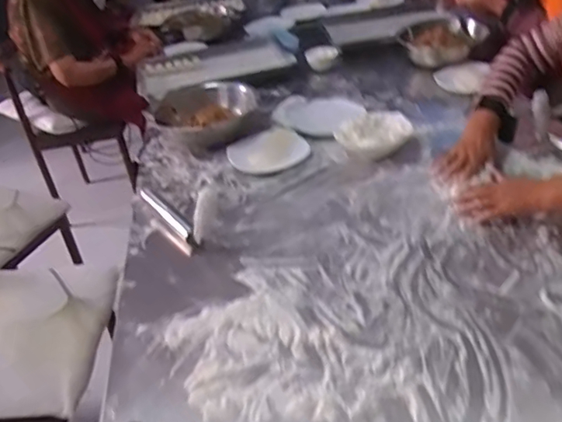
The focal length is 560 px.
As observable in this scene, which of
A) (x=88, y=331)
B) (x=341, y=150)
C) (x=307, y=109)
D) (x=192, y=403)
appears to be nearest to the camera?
(x=192, y=403)

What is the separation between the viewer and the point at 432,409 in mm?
709

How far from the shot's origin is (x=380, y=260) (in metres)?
0.95

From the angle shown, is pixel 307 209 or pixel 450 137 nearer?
pixel 307 209

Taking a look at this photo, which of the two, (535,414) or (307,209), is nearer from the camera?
(535,414)

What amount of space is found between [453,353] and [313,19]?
1.58 meters

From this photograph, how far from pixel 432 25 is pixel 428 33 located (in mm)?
42

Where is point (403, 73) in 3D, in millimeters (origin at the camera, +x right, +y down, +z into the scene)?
(359, -404, 1621)

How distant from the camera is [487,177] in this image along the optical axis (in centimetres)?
107.3

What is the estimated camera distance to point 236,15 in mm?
2159

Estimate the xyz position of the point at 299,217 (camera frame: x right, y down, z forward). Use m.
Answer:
(0.036, 0.012, 1.075)

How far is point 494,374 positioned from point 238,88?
95.3 centimetres

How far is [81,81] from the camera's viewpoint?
181.0 centimetres

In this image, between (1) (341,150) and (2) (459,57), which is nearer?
(1) (341,150)

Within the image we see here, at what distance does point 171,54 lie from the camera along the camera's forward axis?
78.38 inches

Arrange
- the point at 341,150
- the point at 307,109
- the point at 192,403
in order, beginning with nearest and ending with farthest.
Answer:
the point at 192,403 → the point at 341,150 → the point at 307,109

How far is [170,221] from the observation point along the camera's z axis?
1.05 metres

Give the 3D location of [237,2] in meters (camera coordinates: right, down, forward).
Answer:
(-0.197, -0.938, 2.508)

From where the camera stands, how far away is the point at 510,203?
0.98 metres

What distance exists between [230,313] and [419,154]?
0.57 m

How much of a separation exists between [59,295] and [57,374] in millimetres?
171

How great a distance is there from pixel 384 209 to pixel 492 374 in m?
0.41

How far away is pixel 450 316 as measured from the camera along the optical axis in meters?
0.83
